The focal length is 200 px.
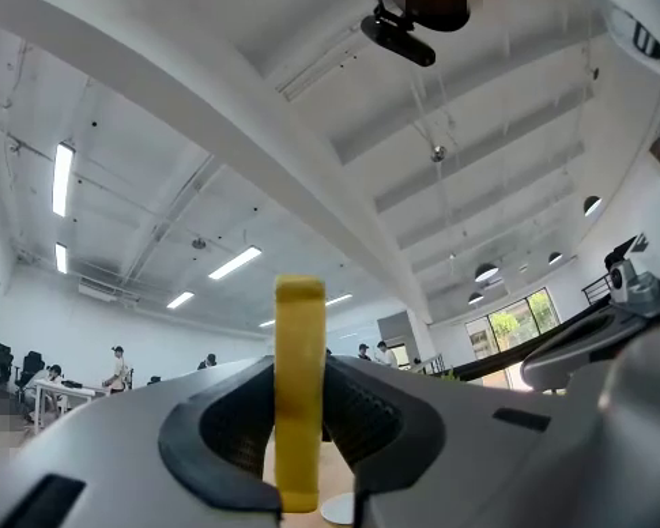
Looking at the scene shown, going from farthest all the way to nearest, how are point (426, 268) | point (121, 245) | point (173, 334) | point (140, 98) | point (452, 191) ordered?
1. point (426, 268)
2. point (173, 334)
3. point (452, 191)
4. point (121, 245)
5. point (140, 98)

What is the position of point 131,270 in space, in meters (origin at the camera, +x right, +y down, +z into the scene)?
(-4.287, 0.168, 3.259)

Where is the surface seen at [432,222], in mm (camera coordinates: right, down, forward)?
(2444, -966, 4720)

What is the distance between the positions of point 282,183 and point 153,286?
5458 millimetres

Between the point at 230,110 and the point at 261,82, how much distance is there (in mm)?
998

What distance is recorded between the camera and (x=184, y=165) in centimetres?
201.9

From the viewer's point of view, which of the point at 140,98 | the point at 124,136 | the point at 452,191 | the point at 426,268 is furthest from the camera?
the point at 426,268

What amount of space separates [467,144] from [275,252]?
167.53 inches

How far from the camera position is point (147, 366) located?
3607 mm

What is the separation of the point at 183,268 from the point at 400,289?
4.623 m

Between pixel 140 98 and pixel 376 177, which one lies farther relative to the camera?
pixel 376 177

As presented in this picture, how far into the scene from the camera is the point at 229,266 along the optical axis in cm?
299.3

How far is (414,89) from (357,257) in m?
1.746

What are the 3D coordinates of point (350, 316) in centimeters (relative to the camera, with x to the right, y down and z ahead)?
(66.2, 165.3, 646.1)

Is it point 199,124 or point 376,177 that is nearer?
point 199,124

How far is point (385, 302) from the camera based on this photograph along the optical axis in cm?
605.1

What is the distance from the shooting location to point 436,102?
2.156 meters

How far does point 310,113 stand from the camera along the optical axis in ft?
7.002

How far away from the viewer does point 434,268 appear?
6.159 m

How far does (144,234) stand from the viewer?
275.1 centimetres

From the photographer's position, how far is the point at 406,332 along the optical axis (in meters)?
5.584

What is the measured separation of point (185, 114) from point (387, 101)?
2448 millimetres

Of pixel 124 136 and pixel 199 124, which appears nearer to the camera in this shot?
pixel 199 124
